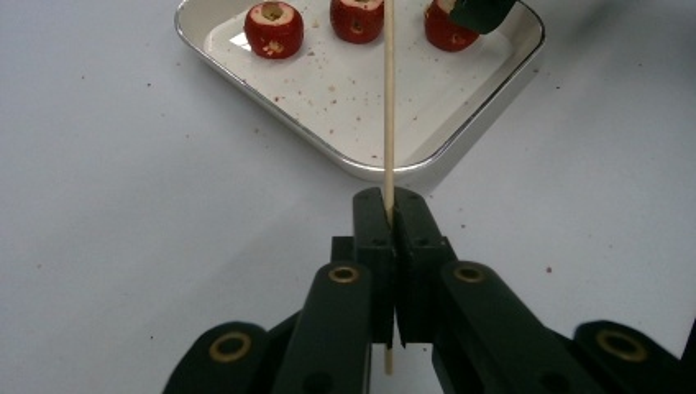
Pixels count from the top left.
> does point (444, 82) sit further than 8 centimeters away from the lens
yes
